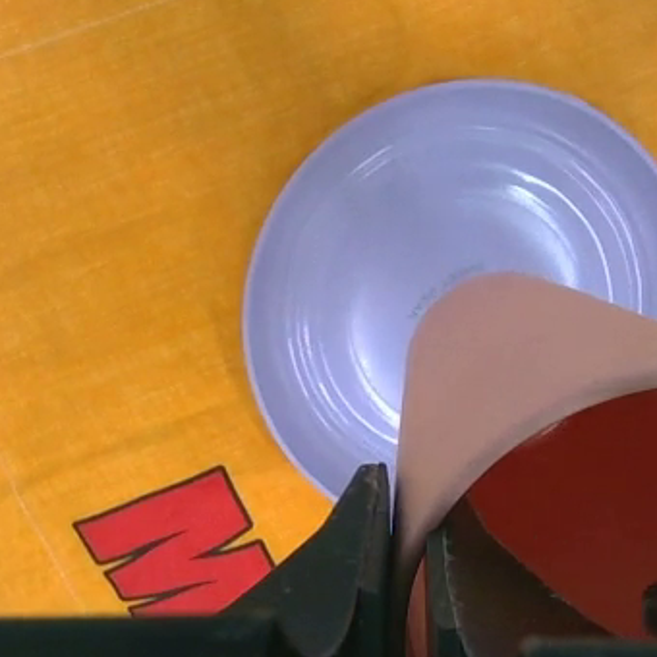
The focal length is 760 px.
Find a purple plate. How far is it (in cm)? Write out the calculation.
Position in the image: (453, 182)
Opposite edges: (246, 350), (655, 164)
Apparent size = √((655 - 246)² + (350 - 164)²) = 449 px
Physical size ≈ 18.7 cm
Distance = focal length · physical size / apparent size = 760 · 18.7 / 449 = 31.7 cm
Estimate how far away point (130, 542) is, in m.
0.350
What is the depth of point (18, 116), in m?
0.298
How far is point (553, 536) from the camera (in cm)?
18.1
